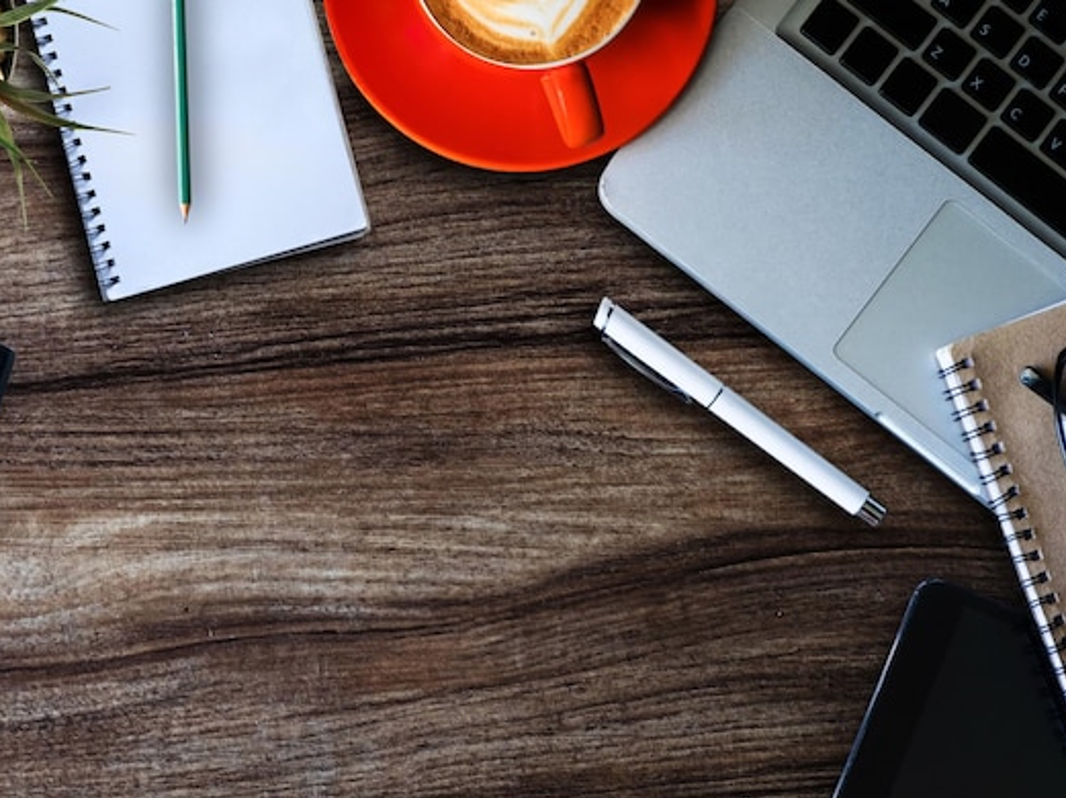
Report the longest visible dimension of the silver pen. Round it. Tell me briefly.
That's around 14 cm.
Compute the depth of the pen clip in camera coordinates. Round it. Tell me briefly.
That's 87 cm.
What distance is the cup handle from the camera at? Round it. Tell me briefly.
Roughly 85 cm.
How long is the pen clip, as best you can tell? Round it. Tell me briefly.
close to 4 cm
